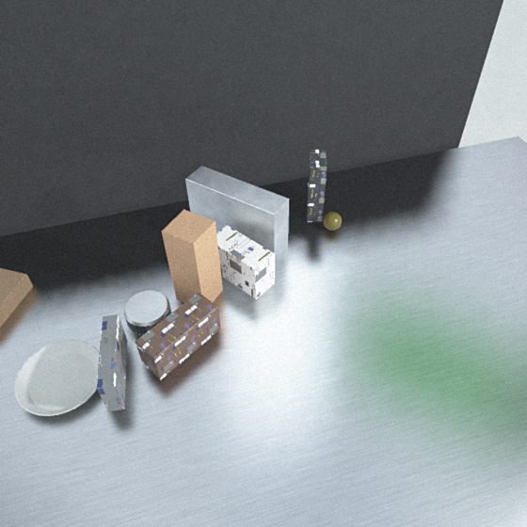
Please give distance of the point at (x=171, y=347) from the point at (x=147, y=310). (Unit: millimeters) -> 119
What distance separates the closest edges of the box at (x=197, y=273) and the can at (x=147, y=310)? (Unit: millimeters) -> 21
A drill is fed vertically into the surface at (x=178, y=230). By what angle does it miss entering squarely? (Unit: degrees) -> 0
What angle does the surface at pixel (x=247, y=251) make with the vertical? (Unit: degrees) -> 90
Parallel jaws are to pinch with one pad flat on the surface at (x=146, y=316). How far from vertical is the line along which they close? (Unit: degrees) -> 0
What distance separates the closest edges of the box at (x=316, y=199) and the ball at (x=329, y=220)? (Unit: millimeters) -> 7
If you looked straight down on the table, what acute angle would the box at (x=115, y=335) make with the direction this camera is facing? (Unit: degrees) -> 8
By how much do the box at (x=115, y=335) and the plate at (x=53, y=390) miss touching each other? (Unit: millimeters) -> 7
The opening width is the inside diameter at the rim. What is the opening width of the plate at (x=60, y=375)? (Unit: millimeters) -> 143
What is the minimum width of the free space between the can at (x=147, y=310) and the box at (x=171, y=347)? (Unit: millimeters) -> 27
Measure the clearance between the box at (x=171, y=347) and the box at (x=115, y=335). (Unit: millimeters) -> 28
